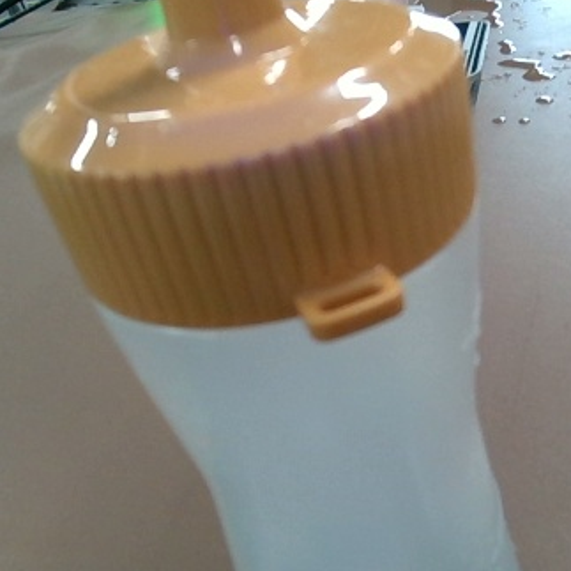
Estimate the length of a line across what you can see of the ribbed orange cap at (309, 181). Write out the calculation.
Physical span ~ 4.2 cm
Opposite edges: (87, 64), (437, 249)
Apparent span = sqrt((437 - 87)**2 + (249 - 64)**2) = 396 px
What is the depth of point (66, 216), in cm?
7.0
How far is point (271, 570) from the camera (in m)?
0.110
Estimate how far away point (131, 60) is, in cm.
7.0
